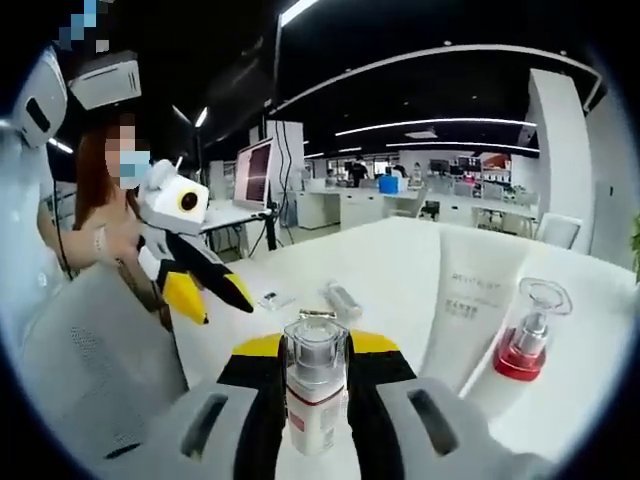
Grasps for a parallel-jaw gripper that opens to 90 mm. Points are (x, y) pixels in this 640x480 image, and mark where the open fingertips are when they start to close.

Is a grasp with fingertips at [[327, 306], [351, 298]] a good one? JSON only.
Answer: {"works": true}

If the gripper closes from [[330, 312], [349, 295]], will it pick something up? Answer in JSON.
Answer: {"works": true}

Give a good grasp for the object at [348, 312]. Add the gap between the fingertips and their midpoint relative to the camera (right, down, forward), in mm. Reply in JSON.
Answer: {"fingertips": [[325, 315], [359, 299]], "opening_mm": 76, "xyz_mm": [45, 115, 347]}

